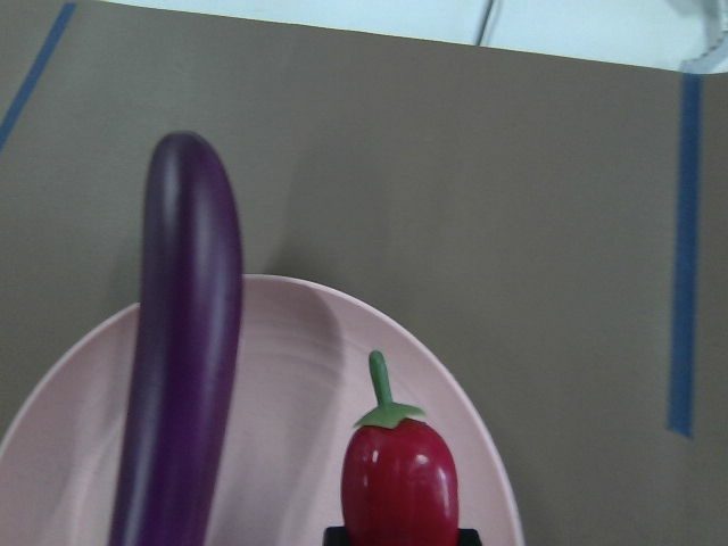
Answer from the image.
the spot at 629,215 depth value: 26.9 cm
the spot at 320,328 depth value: 25.0 cm
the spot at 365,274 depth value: 27.6 cm
